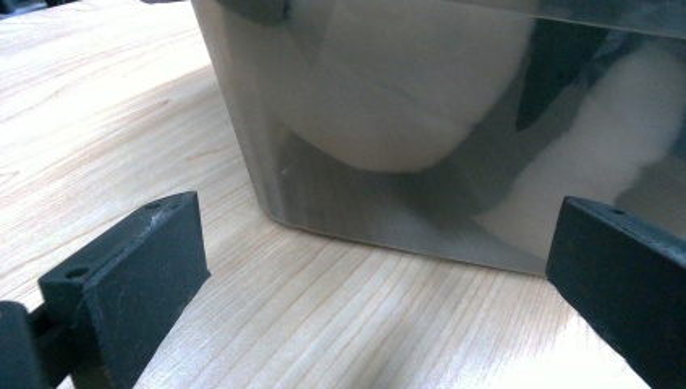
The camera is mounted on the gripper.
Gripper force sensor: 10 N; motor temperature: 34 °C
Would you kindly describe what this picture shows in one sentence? A shiny grey container with pale, rounded shapes and dark patches visible on its side stands on a light wood-grain surface, with dark gripper fingers in the foreground.
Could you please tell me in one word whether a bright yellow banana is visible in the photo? No
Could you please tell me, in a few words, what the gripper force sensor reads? It reads 10 N.
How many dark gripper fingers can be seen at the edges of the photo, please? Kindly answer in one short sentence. There are two gripper fingers.
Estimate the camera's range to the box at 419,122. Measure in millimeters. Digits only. 101
